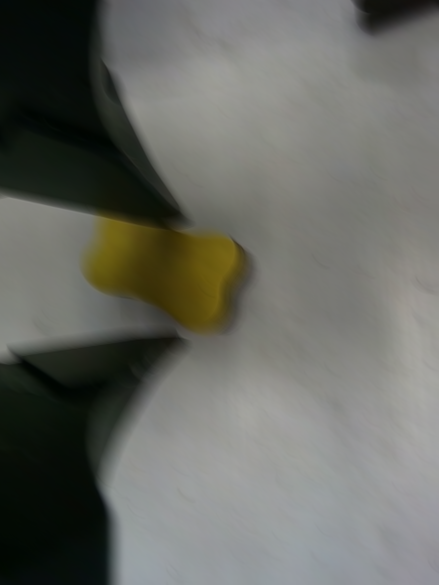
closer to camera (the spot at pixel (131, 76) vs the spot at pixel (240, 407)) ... The spot at pixel (240, 407)
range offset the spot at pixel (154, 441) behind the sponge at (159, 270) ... 2cm
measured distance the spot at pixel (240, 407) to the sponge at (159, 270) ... 7cm
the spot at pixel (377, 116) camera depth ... 14cm
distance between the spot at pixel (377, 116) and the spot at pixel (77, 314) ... 17cm
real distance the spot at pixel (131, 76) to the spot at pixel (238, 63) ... 6cm
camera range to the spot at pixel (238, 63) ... 16cm
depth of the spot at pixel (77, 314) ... 19cm
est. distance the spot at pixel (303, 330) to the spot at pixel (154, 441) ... 9cm
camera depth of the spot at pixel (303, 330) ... 14cm
